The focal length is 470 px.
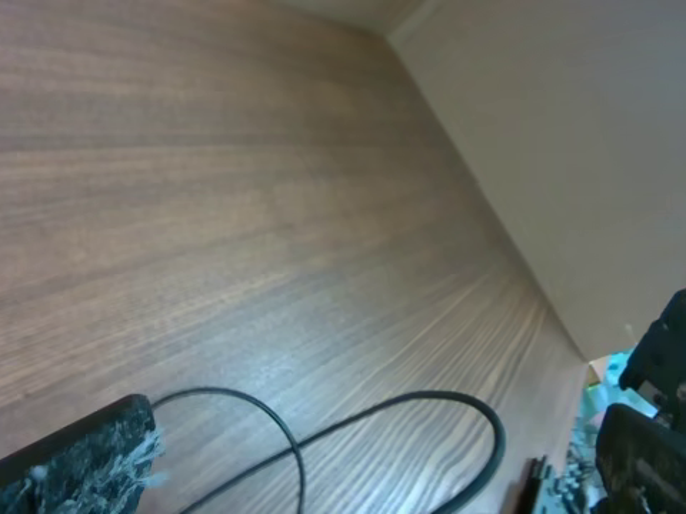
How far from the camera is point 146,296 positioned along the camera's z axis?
0.34m

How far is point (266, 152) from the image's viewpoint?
503 millimetres

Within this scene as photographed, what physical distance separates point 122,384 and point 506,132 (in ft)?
2.58

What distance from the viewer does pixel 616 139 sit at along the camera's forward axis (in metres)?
0.76

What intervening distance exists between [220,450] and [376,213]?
1.180ft

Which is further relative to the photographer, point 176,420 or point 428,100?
point 428,100

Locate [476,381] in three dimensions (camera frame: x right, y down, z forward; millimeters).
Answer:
(171, 159, 576)

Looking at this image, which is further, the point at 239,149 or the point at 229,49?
the point at 229,49

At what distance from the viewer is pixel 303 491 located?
345 mm

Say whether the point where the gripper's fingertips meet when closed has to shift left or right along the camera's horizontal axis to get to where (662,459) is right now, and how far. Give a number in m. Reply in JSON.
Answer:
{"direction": "right", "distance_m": 0.045}

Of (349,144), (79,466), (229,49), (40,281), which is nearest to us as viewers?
(79,466)

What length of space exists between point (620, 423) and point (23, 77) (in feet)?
1.39

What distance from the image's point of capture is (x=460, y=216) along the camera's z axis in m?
0.78

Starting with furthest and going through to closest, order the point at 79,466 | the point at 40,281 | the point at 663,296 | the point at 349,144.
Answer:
the point at 663,296
the point at 349,144
the point at 40,281
the point at 79,466

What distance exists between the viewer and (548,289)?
0.89 meters

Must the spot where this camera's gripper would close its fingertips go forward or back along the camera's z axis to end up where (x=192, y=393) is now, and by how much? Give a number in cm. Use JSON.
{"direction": "forward", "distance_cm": 23.0}

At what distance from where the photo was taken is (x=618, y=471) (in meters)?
0.08

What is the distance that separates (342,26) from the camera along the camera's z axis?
0.81 meters

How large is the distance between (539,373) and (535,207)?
12.83 inches

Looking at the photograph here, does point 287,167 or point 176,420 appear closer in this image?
point 176,420

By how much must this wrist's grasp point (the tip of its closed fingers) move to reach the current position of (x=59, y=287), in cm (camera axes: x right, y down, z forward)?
(-18.2, -1.5, 20.7)

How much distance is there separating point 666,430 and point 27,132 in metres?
0.39

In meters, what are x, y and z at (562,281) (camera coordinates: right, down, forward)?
(0.429, 0.049, 0.870)

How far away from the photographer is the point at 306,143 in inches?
22.21

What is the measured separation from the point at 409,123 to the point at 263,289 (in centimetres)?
51.7

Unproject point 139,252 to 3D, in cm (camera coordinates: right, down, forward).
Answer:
(-14.7, -0.4, 34.9)

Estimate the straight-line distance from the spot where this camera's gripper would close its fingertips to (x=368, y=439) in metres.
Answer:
0.34
